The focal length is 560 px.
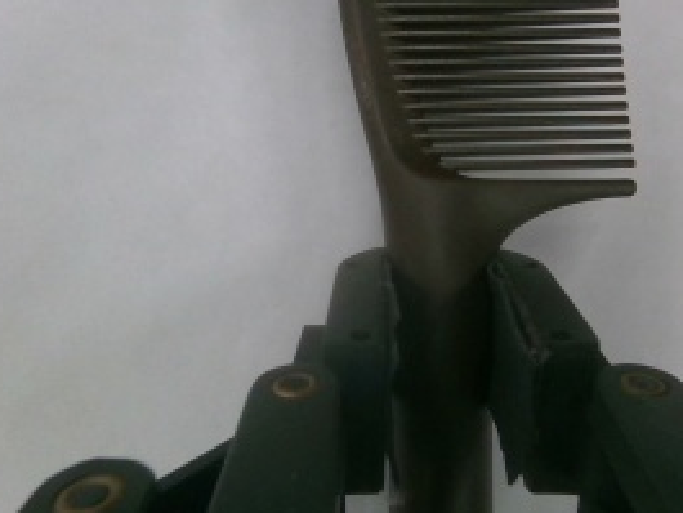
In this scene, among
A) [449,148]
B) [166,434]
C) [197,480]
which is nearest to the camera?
[197,480]

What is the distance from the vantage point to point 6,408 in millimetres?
122

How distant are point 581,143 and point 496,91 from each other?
0.018 meters

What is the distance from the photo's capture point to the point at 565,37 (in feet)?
0.320

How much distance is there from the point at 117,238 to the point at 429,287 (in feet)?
0.235

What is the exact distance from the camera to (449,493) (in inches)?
3.74

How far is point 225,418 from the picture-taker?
0.404 ft

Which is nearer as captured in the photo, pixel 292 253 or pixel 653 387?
pixel 653 387

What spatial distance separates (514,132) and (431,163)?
16 millimetres

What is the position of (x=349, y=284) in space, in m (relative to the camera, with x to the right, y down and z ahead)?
(0.001, 0.005, 0.093)

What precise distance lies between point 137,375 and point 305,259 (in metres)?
0.044

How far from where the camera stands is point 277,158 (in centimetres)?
12.9

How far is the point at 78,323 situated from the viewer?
12.5 centimetres

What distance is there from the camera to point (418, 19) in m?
0.096

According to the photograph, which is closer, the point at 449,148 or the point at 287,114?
the point at 449,148

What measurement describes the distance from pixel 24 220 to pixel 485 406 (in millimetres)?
104

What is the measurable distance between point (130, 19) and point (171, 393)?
8.5 cm

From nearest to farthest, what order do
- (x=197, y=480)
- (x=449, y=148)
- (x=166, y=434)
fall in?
(x=197, y=480)
(x=449, y=148)
(x=166, y=434)

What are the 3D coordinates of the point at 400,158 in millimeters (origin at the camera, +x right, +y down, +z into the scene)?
(10, -17, 95)

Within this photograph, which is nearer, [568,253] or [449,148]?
[449,148]

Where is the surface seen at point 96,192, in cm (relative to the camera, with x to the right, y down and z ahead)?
(-5.4, -1.4, 12.7)

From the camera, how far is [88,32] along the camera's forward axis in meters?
0.131

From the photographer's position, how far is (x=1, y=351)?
12.4cm
